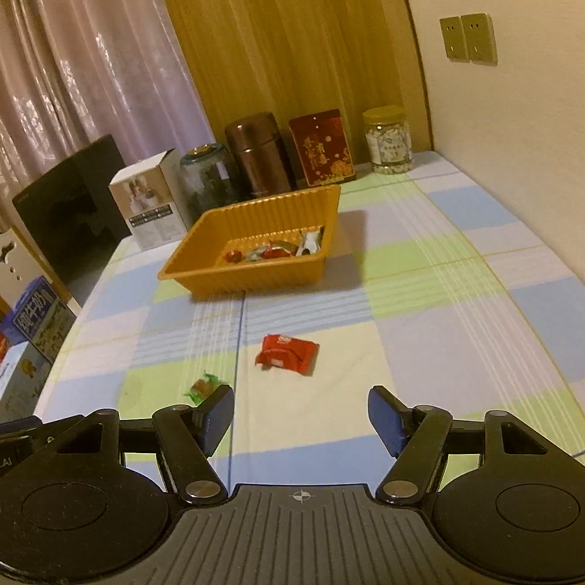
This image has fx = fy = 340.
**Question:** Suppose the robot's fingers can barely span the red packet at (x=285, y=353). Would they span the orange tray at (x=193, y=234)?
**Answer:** no

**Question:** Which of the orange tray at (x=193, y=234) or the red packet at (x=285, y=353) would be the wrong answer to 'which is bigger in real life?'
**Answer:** the red packet

